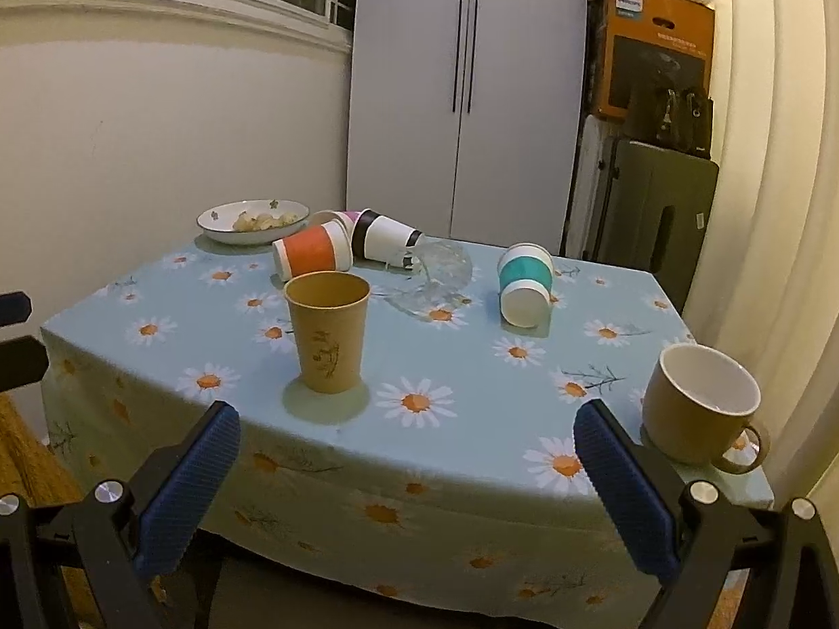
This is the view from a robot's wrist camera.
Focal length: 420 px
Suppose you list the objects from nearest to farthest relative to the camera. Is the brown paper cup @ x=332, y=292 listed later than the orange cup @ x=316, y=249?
no
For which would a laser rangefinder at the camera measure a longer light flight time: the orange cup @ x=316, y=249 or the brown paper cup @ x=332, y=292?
the orange cup
